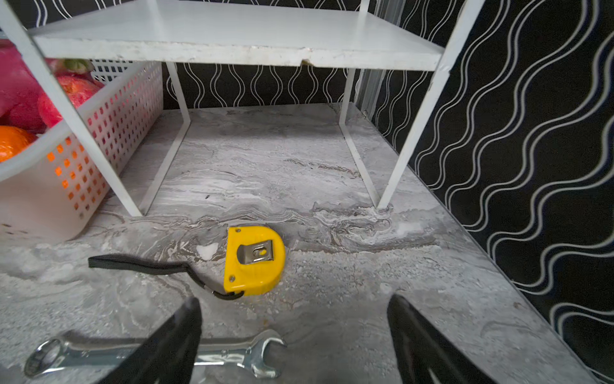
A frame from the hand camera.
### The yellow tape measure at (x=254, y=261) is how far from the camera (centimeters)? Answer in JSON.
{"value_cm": 18.9}

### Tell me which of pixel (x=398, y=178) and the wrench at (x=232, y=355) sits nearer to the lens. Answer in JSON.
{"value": "wrench at (x=232, y=355)"}

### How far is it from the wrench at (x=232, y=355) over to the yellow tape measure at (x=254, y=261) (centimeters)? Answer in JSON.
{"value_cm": 6.5}

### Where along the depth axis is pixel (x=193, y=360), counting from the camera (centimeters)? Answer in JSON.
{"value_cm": 8.4}

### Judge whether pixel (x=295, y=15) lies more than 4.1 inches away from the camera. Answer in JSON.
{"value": true}

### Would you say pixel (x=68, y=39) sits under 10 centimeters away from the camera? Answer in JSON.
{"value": false}

